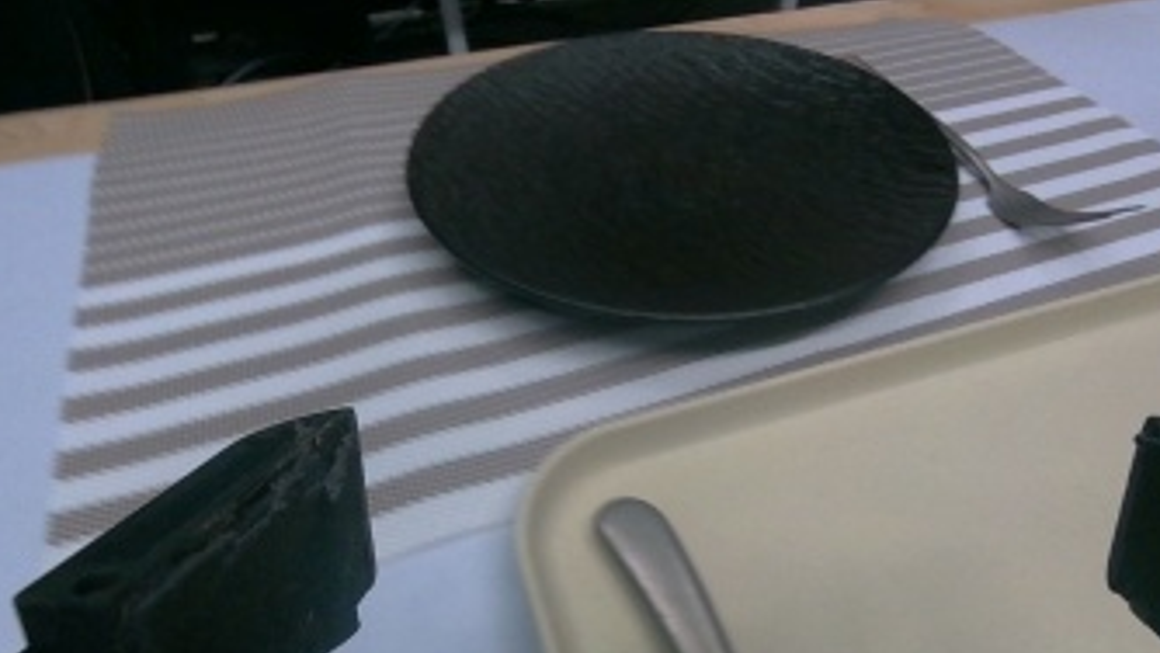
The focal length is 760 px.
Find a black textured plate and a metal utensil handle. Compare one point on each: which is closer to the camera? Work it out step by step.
Black textured plate: pixel (668, 175), depth ≈ 30.2 cm
Metal utensil handle: pixel (637, 529), depth ≈ 19.2 cm
Compare the depths: 19.2 < 30.2
Closer: metal utensil handle
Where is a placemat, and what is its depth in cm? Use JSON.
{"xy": [279, 303], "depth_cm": 25.9}
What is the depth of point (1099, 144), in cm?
34.5
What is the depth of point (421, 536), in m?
0.199
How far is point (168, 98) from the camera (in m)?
0.396
